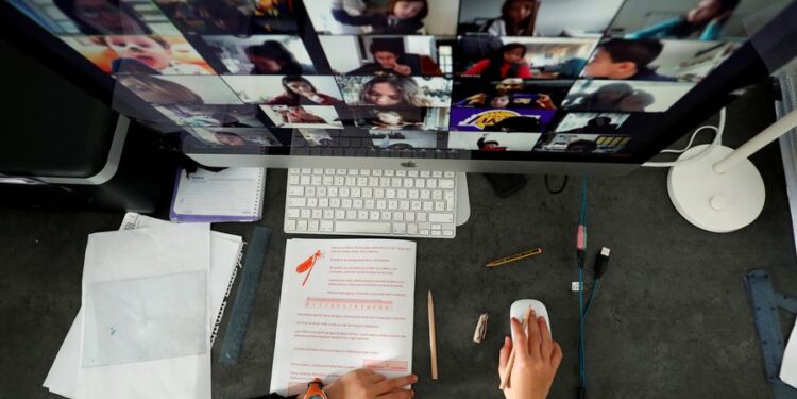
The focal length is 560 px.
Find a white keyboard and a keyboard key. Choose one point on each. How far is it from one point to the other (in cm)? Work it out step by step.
White keyboard: at (372, 202), depth: about 91.9 cm
Keyboard key: at (362, 228), depth: about 91.5 cm
Offset across the image: about 4.5 cm
Depth offset = 91.9 - 91.5 = 0.4 cm
Total distance = sqrt(offset across the image^2 + depth offset^2) = sqrt(4.5^2 + 0.4^2) = 4.5 cm
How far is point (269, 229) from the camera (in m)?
0.943
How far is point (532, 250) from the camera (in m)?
0.906
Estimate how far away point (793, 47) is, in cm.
55.6
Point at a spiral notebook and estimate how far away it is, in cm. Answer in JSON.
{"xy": [218, 196], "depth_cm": 95.4}
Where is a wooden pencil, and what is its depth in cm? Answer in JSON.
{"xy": [433, 337], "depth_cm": 87.0}
